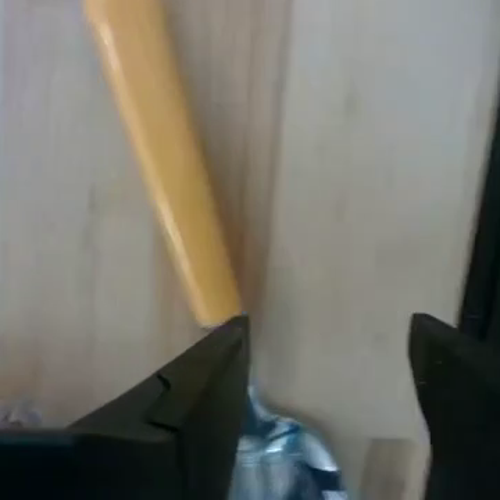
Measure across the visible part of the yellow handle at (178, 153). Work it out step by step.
Real size ≈ 1.6 cm
Endpoints: (142, 165), (198, 147)
Apparent size = sqrt((198 - 142)^2 + (165 - 147)^2) = 59 px
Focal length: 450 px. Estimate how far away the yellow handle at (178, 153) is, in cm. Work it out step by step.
Distance = focal length * real size / apparent size = 450 * 1.6 / 59 = 12.2 cm
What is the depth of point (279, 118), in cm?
12.8
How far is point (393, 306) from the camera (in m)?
0.142
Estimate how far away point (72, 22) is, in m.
0.118
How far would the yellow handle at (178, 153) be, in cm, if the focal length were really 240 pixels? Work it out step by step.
Distance = focal length * real size / apparent size = 240 * 1.6 / 59 = 6.5 cm
